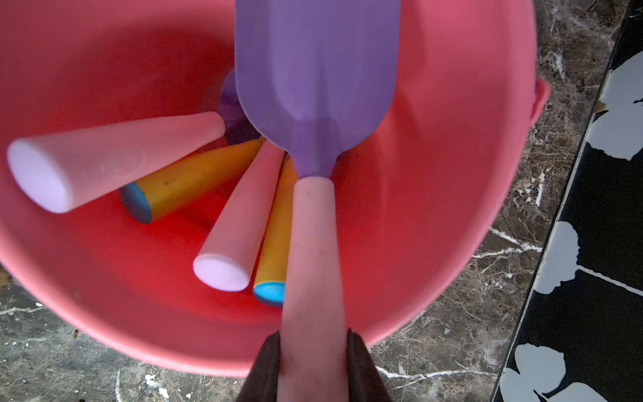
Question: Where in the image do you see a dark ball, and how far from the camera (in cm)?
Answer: I can't tell, because I don't see any dark ball.

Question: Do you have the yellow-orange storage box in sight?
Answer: No.

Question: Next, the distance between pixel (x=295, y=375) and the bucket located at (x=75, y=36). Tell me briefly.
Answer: Roughly 15.4 cm in a straight line.

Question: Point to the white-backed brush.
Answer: I can't spot any white-backed brush.

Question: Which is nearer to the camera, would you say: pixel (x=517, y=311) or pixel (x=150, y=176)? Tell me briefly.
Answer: pixel (x=150, y=176)

